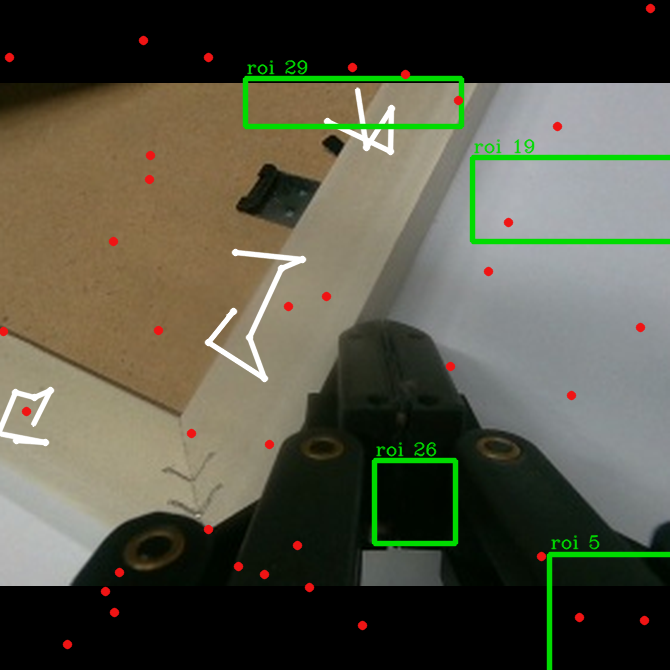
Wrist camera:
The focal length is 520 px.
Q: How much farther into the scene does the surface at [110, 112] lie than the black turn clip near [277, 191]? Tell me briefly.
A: Around 27mm, I think.
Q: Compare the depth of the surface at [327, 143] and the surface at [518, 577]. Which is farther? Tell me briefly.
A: The surface at [327, 143], I'd say.
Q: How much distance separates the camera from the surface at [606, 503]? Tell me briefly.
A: Approximately 98mm.
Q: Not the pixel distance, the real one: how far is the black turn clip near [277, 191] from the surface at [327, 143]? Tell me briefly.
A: roughly 18mm
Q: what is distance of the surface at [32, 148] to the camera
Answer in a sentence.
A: It's roughly 158mm from the lens.
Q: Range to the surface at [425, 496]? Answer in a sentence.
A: It's about 77mm away.
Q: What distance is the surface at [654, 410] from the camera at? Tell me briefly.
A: Close to 104mm.
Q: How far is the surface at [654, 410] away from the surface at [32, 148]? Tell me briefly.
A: Looks like 182mm.
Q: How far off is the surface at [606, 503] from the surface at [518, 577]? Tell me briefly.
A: roughly 57mm
